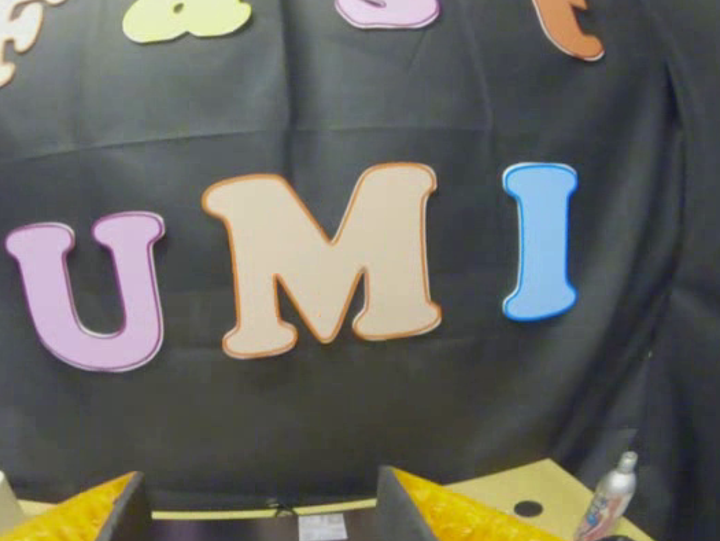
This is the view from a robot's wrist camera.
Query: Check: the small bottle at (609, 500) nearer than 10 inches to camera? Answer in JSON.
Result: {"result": false}
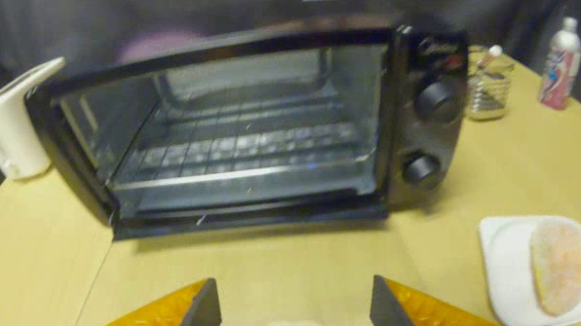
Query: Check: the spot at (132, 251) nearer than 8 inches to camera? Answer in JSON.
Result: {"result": false}
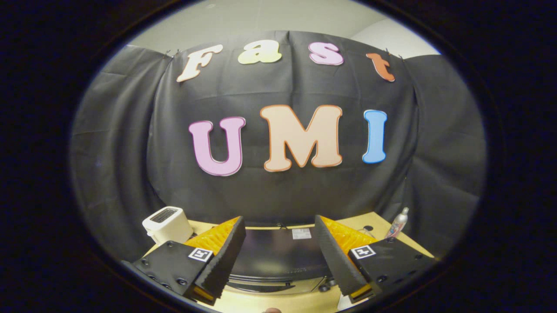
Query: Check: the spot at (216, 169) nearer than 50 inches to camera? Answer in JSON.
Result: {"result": true}
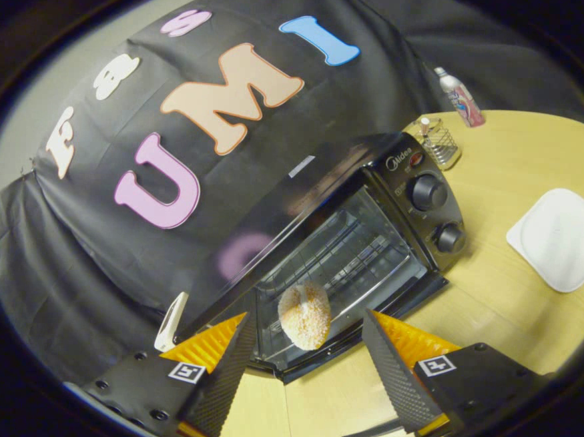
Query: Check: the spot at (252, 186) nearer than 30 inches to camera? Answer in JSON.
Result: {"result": true}
